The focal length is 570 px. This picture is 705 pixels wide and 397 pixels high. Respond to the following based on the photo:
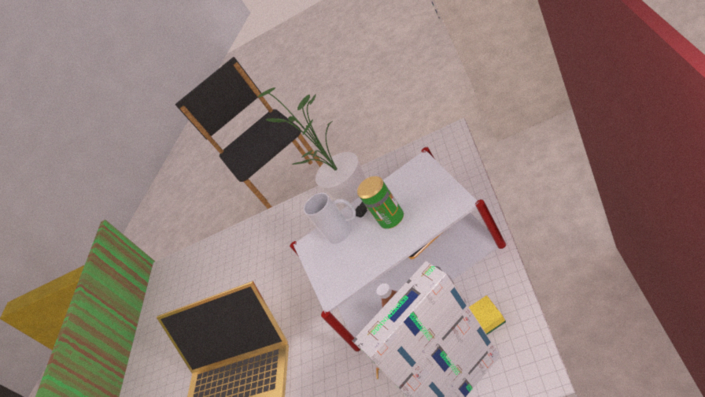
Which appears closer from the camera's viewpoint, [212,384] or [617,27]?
[617,27]

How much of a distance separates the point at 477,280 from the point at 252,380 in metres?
0.618

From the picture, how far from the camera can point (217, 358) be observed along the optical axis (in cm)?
151.9

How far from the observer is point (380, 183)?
4.153 feet

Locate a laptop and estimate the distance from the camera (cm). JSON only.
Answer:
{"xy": [230, 344], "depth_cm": 149.5}

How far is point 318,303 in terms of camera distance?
1515 millimetres

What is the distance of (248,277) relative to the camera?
68.20 inches

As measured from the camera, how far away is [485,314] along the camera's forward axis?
47.75 inches

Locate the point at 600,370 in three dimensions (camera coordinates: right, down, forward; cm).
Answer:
(84.8, 58.7, 193.0)

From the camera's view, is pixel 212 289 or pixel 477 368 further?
pixel 212 289

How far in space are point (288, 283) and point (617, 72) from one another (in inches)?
39.76

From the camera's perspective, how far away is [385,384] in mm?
1252

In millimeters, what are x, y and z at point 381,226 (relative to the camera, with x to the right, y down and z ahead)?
(68, 66, 1342)

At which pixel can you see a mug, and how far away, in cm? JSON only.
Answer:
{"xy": [329, 217], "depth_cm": 133.8}

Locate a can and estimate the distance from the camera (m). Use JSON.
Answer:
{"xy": [380, 202], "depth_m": 1.274}

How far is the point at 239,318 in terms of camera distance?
1459mm

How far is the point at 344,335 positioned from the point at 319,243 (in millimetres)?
246

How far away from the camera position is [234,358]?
150.9cm

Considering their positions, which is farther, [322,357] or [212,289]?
[212,289]

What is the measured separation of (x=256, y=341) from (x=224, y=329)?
0.089 m

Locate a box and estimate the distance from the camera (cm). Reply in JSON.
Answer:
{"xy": [428, 339], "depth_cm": 101.1}
